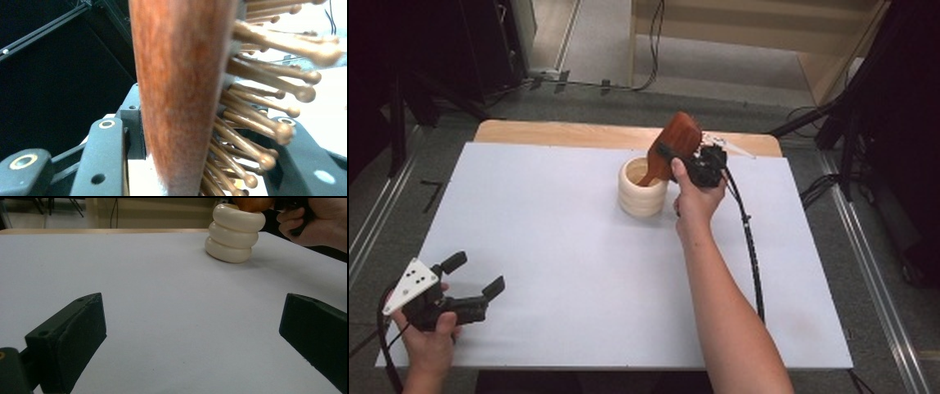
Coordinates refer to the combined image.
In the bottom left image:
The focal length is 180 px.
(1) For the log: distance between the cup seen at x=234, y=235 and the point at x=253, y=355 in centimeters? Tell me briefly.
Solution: It's about 24.2 centimetres.
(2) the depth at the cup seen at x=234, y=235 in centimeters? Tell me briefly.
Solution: Close to 34.2 centimetres.
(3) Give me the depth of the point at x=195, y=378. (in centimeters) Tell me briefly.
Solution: Approximately 15.3 centimetres.
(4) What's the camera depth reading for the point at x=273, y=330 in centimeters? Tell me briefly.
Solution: The point at x=273, y=330 sits about 22.0 centimetres away.
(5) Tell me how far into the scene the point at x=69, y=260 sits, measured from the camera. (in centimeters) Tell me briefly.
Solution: It's about 28.0 centimetres away.
